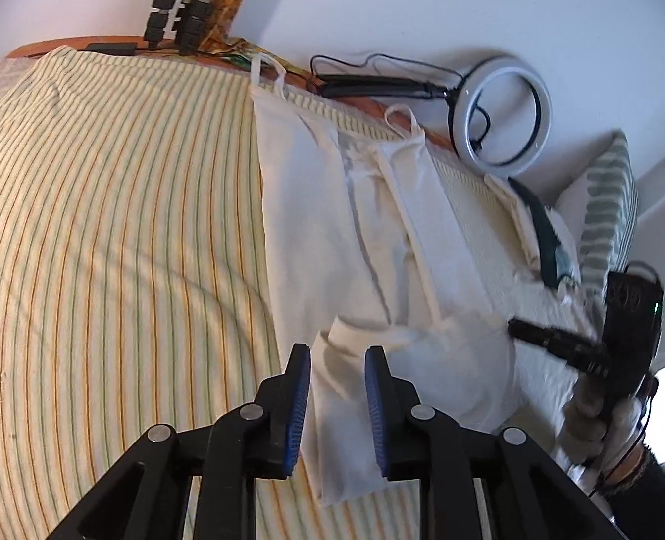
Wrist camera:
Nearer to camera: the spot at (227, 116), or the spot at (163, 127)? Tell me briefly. The spot at (163, 127) is closer.
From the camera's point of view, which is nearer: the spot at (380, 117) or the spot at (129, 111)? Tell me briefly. The closer one is the spot at (129, 111).
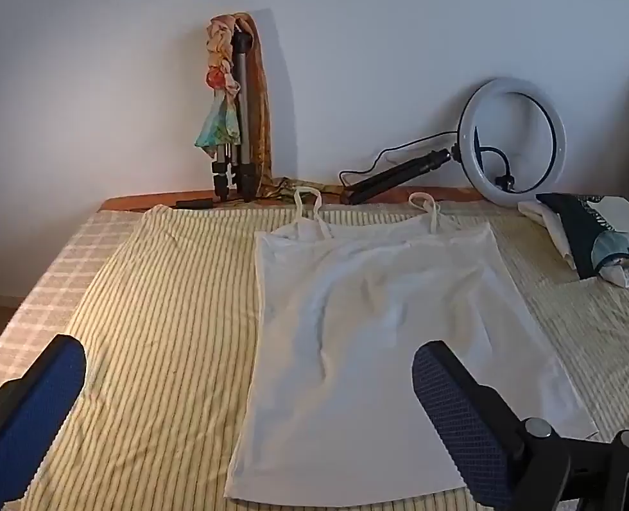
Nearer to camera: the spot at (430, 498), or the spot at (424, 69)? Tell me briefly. The spot at (430, 498) is closer.
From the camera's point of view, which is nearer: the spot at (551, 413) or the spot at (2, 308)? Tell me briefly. The closer one is the spot at (551, 413).
